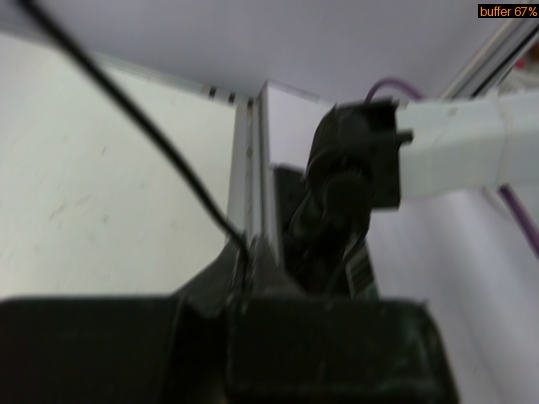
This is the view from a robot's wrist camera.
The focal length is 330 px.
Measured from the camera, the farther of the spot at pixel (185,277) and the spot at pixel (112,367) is the spot at pixel (185,277).
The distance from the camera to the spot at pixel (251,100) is 20.6 in.
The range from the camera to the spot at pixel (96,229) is 10.6 in.
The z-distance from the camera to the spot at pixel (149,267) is 10.5 in.
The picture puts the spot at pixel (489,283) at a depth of 16.6 in.
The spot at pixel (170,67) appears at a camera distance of 19.0 in.
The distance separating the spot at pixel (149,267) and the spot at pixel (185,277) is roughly 1.2 in.
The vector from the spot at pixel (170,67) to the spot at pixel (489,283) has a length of 20.8 in.
